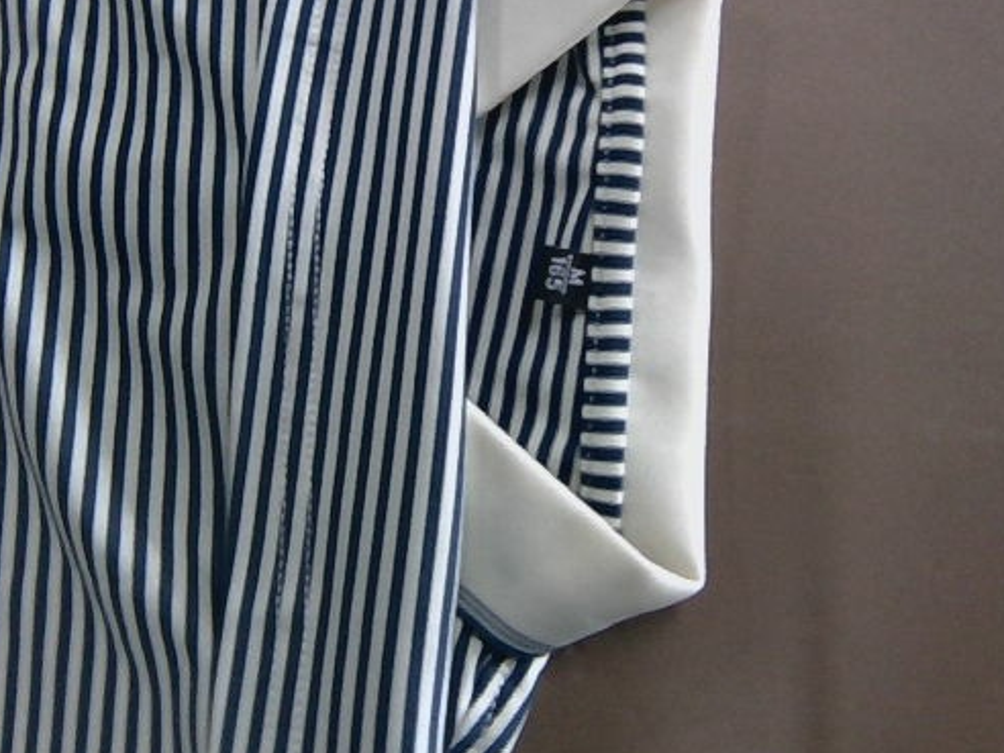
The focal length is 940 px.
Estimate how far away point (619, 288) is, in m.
0.23
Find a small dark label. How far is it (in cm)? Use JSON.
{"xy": [562, 274], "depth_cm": 23.3}
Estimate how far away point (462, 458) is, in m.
0.22
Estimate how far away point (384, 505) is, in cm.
21.7
